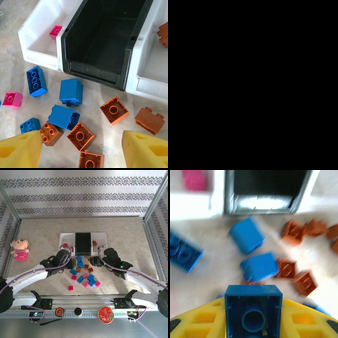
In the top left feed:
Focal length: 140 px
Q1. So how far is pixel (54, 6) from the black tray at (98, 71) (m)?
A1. 0.229

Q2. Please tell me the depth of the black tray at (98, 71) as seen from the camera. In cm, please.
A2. 22.4

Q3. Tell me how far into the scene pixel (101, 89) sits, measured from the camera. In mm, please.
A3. 254

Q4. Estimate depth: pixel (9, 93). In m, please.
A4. 0.301

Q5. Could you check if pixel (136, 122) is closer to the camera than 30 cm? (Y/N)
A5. Y

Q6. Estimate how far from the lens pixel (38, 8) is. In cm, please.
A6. 30.6

